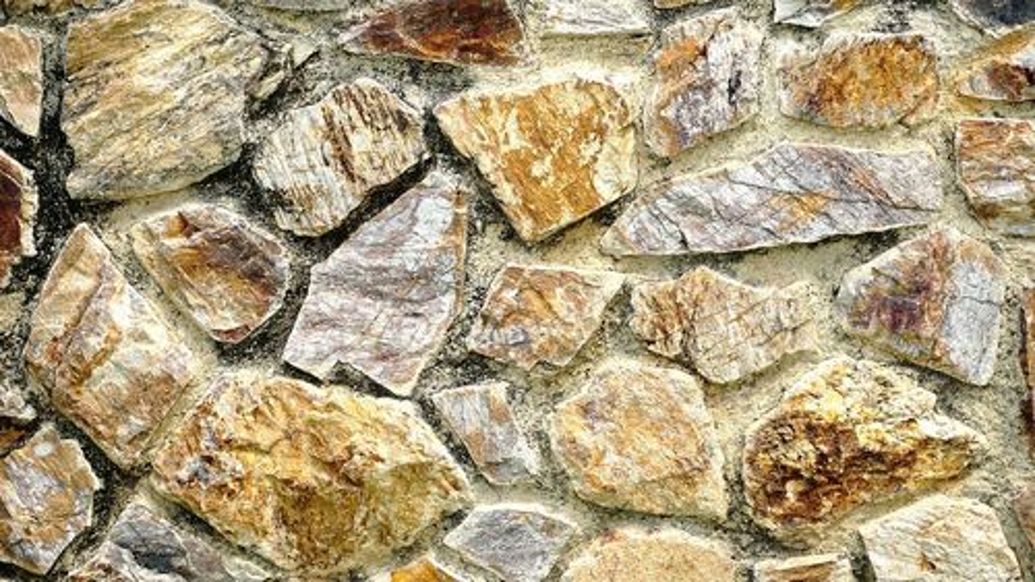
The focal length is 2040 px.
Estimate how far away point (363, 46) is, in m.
2.44
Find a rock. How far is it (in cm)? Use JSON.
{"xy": [781, 201], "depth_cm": 239.1}
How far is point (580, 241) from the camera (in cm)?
243.7
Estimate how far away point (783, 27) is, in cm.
241.3
